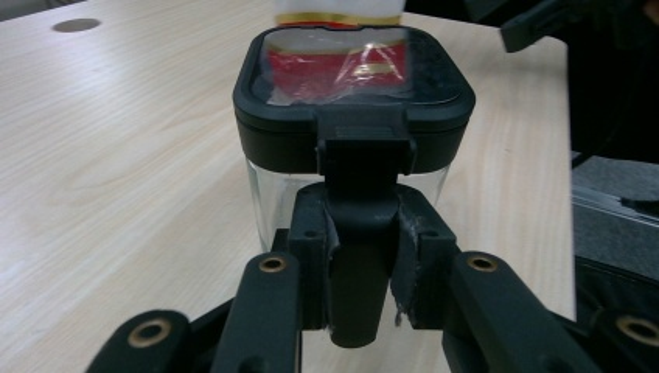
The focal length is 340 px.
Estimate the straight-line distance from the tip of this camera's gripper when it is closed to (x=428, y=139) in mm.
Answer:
34

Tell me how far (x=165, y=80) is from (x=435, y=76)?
0.266 m

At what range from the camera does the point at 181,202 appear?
0.188 m

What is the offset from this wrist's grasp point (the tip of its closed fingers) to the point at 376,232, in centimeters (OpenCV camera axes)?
(0.2, 0.4, -3.1)

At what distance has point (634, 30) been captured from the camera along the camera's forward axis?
0.870 feet

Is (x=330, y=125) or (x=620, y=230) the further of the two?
(x=620, y=230)

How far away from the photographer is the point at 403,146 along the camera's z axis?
8.5 centimetres

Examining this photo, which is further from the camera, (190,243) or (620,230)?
(620,230)

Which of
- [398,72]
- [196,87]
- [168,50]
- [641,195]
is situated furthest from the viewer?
[641,195]

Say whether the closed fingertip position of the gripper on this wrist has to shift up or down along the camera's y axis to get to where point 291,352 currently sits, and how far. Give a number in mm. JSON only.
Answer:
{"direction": "down", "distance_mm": 17}

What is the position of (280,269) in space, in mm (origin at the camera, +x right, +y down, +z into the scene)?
(-10, 17, 67)

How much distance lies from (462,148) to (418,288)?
176 millimetres

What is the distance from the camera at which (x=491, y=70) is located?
32.4 centimetres

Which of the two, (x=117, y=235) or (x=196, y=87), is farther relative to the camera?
(x=196, y=87)

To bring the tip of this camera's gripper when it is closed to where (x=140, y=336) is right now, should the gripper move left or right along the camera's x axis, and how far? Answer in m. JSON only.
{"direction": "left", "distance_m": 0.041}

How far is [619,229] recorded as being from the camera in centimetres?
88.2

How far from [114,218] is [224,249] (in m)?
0.066

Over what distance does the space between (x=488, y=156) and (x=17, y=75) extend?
0.394m

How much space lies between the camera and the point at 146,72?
305 millimetres

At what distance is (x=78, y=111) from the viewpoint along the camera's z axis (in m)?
0.255

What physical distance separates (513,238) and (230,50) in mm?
309

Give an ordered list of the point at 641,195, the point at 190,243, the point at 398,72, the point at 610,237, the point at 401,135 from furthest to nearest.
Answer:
1. the point at 641,195
2. the point at 610,237
3. the point at 190,243
4. the point at 398,72
5. the point at 401,135

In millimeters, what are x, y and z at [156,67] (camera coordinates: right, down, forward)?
(-162, -111, 312)

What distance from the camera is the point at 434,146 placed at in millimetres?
96

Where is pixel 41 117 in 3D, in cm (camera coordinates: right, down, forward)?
(-21.4, -5.1, 24.8)

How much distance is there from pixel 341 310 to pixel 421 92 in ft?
0.217

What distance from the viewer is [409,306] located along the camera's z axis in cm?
7.9
